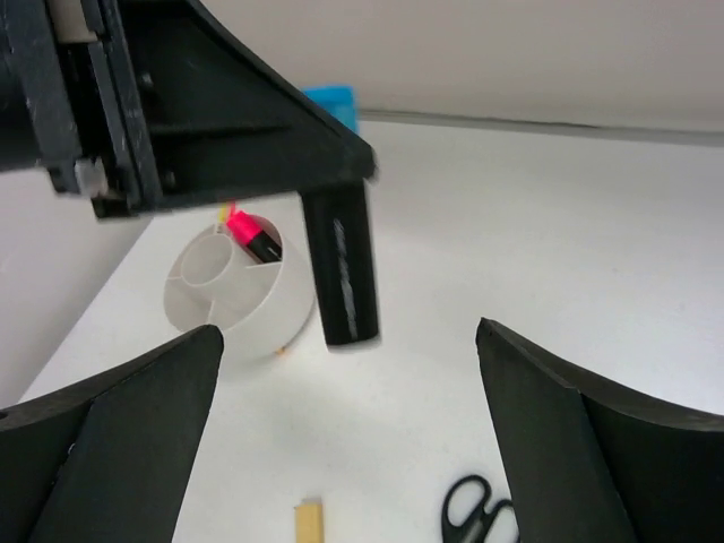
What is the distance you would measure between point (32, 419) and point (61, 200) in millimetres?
693

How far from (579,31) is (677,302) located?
0.912 ft

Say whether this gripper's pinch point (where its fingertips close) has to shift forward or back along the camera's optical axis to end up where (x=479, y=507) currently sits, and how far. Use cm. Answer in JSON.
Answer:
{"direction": "forward", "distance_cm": 20.3}

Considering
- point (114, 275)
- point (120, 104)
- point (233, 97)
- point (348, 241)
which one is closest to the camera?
point (120, 104)

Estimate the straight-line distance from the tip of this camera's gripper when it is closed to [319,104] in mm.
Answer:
87

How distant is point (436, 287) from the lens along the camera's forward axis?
0.474 m

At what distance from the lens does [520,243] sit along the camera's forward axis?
46.5 cm

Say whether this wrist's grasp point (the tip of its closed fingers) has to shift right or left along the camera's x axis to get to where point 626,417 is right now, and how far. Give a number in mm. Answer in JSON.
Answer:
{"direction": "right", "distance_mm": 46}

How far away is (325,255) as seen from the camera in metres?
0.177

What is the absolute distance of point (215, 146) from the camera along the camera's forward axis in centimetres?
14.8

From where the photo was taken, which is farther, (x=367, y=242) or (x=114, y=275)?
(x=114, y=275)

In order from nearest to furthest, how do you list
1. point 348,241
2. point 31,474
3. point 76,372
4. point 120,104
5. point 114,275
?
point 31,474
point 120,104
point 348,241
point 76,372
point 114,275

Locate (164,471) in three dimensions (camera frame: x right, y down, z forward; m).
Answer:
(-0.048, 0.047, 0.107)

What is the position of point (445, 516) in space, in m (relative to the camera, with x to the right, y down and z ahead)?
(0.066, 0.196, 0.358)

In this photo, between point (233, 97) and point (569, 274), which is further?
point (569, 274)

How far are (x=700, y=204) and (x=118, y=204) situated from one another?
0.489 m

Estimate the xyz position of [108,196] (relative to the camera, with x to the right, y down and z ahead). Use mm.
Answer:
(-73, -22, 126)

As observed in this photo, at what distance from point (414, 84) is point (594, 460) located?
1.973ft

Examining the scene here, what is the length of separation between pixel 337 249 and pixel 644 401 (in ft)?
0.391

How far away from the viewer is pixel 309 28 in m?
0.597

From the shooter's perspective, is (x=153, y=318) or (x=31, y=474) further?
(x=153, y=318)

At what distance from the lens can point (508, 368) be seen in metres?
0.117

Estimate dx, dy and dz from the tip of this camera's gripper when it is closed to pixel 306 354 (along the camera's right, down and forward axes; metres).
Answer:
(-0.058, 0.068, 0.339)

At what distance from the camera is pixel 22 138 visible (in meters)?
0.131

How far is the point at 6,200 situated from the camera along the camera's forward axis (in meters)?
0.583

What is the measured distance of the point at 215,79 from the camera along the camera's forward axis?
0.479 feet

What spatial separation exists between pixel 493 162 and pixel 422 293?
188mm
